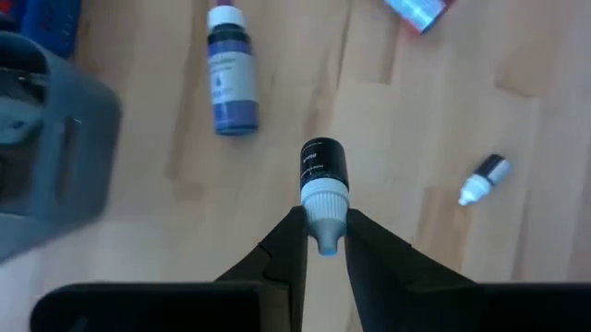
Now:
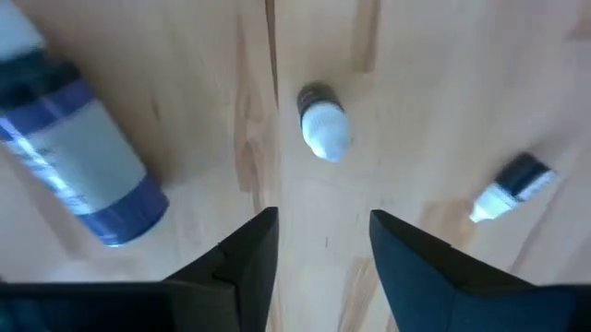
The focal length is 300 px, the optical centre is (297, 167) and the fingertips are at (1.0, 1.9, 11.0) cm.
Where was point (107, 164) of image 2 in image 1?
[244, 84]
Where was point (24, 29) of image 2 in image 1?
[238, 13]
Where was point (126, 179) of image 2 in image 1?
[250, 94]
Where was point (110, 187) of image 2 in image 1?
[240, 94]
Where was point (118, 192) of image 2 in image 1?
[243, 98]
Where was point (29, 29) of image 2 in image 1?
[240, 14]
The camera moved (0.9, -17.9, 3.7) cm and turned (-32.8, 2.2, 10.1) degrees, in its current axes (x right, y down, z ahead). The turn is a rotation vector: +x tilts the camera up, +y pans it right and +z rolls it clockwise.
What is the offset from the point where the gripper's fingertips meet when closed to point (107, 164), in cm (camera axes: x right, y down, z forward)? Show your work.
Match in image 1: (244, 84)
Lens distortion: small
Without the rotation = (244, 84) rotated by (32.8, -2.2, -10.1) degrees = (166, -150)
Disparity in y = -150 - 164 = -314 px
Pixels from centre = -150 - 167 = -317 px
Depth = (focal length · move down - pixels from centre · move ahead) / disparity = (300 · (-17.9) - (-317) · 3.7) / (-314) = (-5370 - (-1172.9)) / (-314) = -4197.1 / (-314) = 13.4 cm
Right of the camera = (x - centre x) · depth / focal length = (107 - 297) · 13.4 / 300 = -8.5 cm
Down from the camera = (y - centre y) · depth / focal length = (164 - 167) · 13.4 / 300 = -0.1 cm
Offset = (right, down, depth) - fingertips = (-8.5, -0.1, 13.4) - (1.0, 1.9, 11.0) = (-9.5, -2.0, 2.4) cm
Would the fingertips close on that exact spot? no
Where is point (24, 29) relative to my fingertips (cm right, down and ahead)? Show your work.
Match in image 1: (238, 13)
Lens distortion: small
Without the rotation = (238, 13) rotated by (32.8, -2.2, -10.1) degrees = (107, -324)
Disparity in y = -324 - 29 = -353 px
Pixels from centre = -324 - 167 = -491 px
Depth = (focal length · move down - pixels from centre · move ahead) / disparity = (300 · (-17.9) - (-491) · 3.7) / (-353) = (-5370 - (-1816.7)) / (-353) = -3553.3 / (-353) = 10.1 cm
Right of the camera = (x - centre x) · depth / focal length = (24 - 297) · 10.1 / 300 = -9.2 cm
Down from the camera = (y - centre y) · depth / focal length = (29 - 167) · 10.1 / 300 = -4.6 cm
Offset = (right, down, depth) - fingertips = (-9.2, -4.6, 10.1) - (1.0, 1.9, 11.0) = (-10.2, -6.5, -0.9) cm
Would the fingertips close on that exact spot? no
